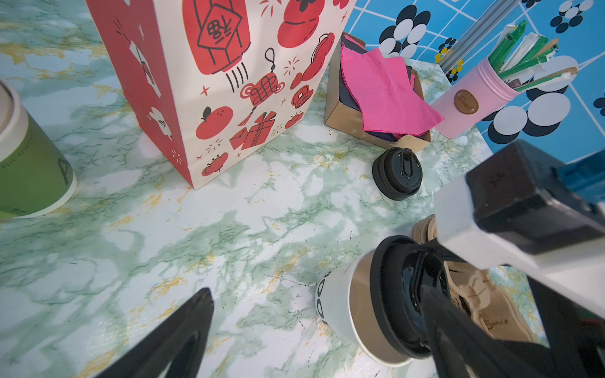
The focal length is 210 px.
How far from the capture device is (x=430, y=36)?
59.5 cm

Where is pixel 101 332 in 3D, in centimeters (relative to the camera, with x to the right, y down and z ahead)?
(-18.1, 12.0, 21.5)

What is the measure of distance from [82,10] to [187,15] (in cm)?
36.5

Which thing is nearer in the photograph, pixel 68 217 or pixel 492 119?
pixel 68 217

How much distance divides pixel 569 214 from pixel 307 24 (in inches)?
8.45

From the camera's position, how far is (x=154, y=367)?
0.229ft

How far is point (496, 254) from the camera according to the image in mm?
88

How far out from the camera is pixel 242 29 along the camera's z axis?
5.72 inches

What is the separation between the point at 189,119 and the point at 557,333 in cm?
25.4

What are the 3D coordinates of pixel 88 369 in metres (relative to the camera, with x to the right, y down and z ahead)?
(-0.180, 0.142, 0.206)

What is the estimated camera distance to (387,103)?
395 mm

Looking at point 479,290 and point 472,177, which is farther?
point 479,290

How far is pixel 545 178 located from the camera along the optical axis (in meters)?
0.07

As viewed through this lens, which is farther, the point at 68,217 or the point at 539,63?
the point at 539,63

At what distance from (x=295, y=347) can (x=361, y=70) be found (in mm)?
442

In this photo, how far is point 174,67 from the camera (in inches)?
5.14

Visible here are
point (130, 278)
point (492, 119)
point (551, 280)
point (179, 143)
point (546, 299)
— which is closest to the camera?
point (551, 280)

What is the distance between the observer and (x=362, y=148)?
40.6cm

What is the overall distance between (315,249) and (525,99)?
2.337 ft

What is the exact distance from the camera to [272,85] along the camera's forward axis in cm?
22.2

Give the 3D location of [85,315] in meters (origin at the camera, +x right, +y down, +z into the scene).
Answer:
(-0.195, 0.106, 0.216)

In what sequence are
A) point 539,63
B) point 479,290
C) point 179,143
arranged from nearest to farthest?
point 179,143 < point 479,290 < point 539,63

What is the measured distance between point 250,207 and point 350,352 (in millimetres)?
212
